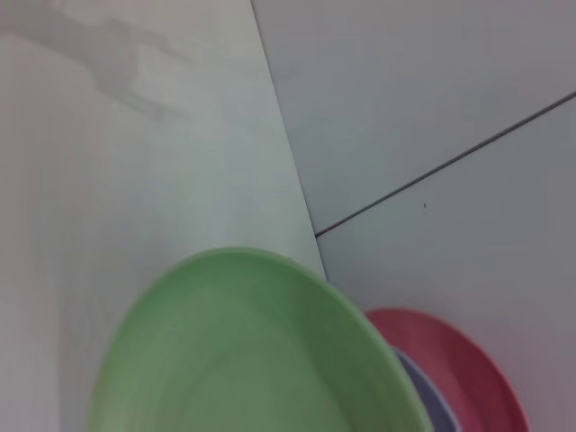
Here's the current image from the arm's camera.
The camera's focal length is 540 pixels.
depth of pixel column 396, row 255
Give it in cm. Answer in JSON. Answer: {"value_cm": 51.4}
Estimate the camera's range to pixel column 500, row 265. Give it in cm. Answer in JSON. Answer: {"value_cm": 44.3}
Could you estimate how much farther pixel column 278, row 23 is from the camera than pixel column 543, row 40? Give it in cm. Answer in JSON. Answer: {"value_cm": 21.8}
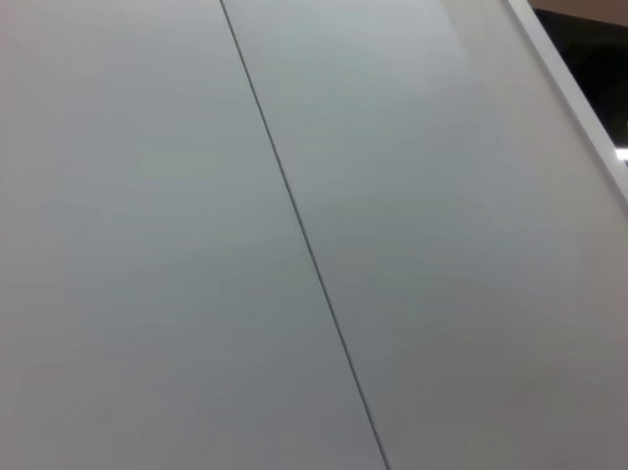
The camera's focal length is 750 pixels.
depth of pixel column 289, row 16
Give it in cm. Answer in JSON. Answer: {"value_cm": 100.1}
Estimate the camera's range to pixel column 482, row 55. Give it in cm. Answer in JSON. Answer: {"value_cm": 121.5}
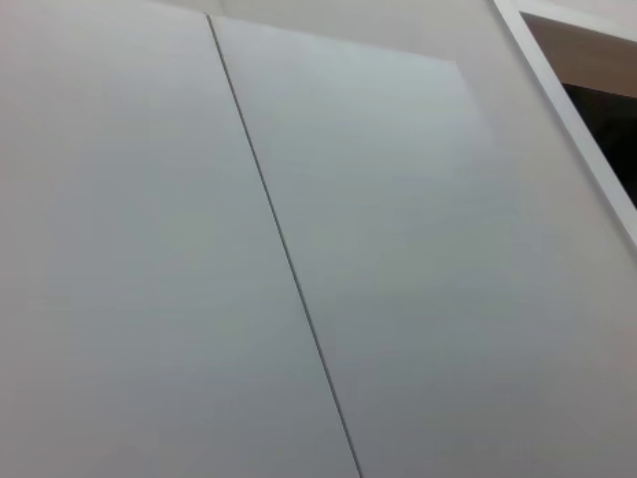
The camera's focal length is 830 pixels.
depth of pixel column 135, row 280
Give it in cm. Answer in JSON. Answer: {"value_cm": 73.7}
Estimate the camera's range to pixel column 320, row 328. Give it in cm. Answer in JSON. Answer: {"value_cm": 81.3}
